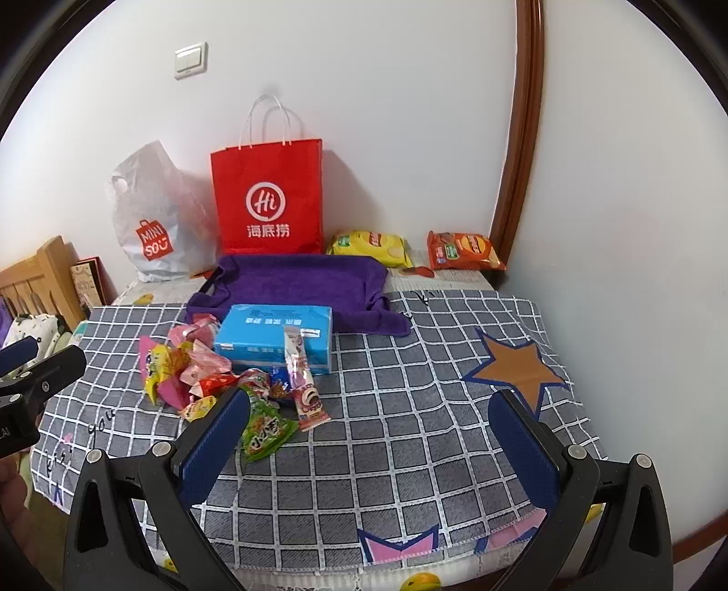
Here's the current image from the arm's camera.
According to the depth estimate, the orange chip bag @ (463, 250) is 65 centimeters from the camera.
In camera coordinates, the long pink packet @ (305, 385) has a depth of 31 centimeters.
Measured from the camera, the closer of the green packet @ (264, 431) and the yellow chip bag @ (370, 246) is the green packet.
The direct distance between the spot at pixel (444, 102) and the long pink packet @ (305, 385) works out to 65 centimeters.
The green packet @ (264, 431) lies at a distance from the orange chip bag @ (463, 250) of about 58 centimeters.
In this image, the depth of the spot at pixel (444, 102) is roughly 50 centimeters.
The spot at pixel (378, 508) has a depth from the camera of 23 centimeters.
